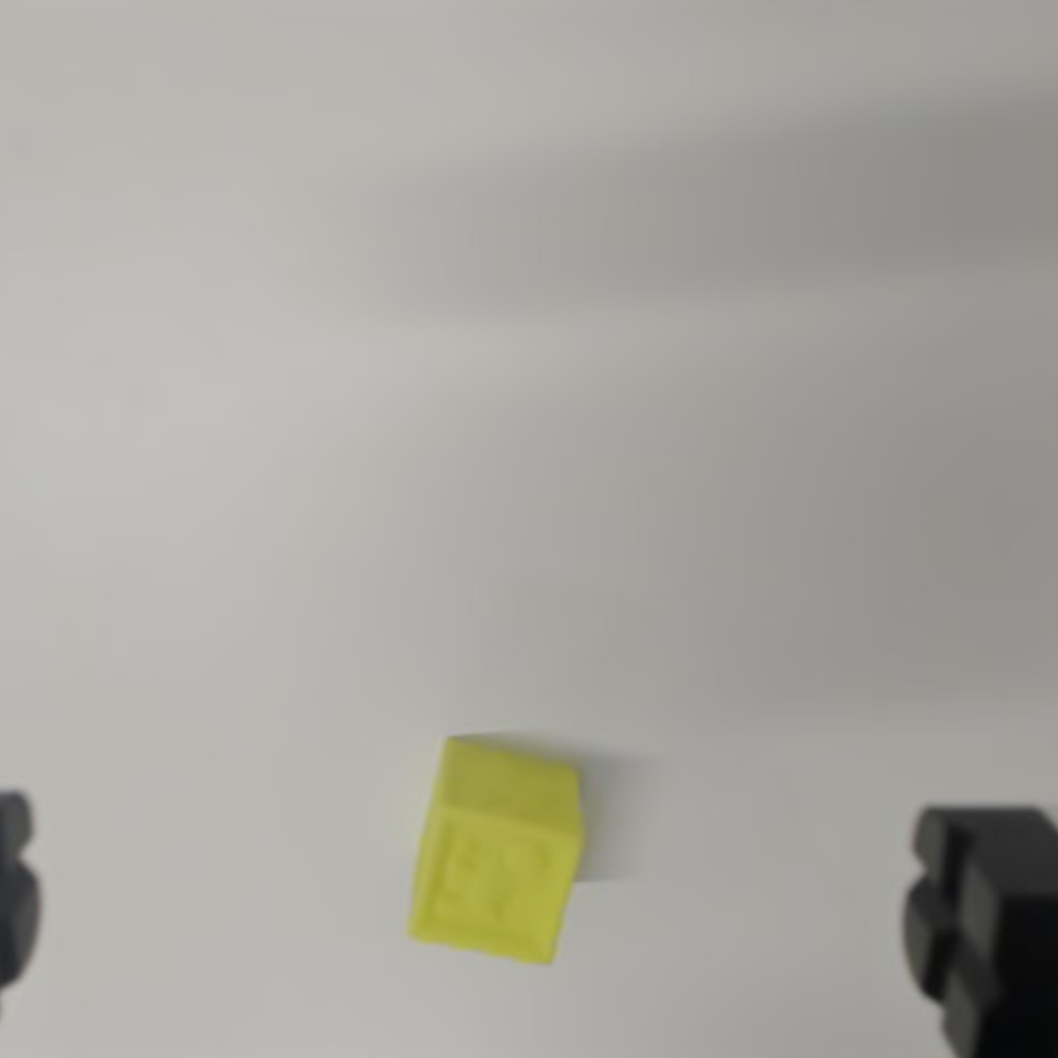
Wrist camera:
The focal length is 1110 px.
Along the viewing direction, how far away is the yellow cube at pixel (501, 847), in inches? 15.8 inches
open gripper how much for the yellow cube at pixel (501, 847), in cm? 5.7 centimetres
